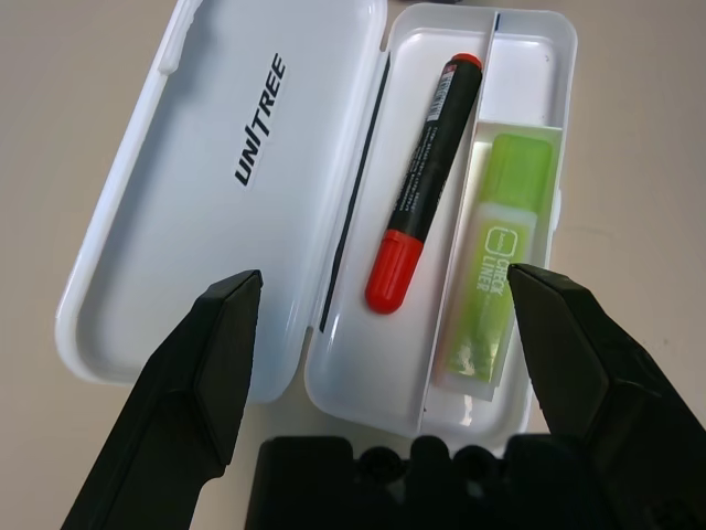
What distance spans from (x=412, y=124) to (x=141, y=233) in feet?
0.423

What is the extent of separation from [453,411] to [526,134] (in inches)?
4.61

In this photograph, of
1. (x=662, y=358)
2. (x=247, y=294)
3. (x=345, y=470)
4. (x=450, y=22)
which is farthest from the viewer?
(x=450, y=22)

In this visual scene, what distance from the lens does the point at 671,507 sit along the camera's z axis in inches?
2.47

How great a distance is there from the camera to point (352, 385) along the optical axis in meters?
0.170

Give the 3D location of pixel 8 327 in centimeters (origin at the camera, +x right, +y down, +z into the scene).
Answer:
(-16.2, 2.8, 20.2)

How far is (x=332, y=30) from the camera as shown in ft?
0.603

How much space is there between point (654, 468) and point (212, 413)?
7.6 cm

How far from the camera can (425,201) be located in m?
0.176

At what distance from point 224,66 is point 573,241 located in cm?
14.9

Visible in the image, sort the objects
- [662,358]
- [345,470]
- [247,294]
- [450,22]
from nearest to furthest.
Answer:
[345,470], [247,294], [662,358], [450,22]

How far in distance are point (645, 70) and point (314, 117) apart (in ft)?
0.503

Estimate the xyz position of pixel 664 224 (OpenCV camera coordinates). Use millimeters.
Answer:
(127, -17, 177)

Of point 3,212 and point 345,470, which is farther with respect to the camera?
point 3,212

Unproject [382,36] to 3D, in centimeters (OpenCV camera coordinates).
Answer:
(1.3, -11.0, 20.7)

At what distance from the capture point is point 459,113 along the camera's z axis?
0.611 feet

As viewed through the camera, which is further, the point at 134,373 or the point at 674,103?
the point at 674,103

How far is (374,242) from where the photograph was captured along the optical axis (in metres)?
0.185

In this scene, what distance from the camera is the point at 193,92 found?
5.18 inches

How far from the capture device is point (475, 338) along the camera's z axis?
16.1cm

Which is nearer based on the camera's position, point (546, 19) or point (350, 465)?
point (350, 465)

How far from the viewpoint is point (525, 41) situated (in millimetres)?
204

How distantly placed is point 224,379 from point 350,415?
8.7 centimetres
